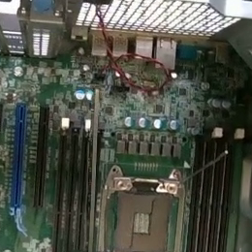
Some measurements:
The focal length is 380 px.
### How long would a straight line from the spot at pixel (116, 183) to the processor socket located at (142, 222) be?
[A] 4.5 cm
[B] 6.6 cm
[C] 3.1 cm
[A]

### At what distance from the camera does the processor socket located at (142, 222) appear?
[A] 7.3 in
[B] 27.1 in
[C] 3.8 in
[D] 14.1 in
[D]

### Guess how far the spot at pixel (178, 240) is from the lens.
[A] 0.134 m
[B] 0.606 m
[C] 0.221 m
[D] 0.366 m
[D]

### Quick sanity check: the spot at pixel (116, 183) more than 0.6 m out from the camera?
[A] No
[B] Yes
[A]

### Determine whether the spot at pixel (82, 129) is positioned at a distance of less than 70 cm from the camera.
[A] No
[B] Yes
[B]

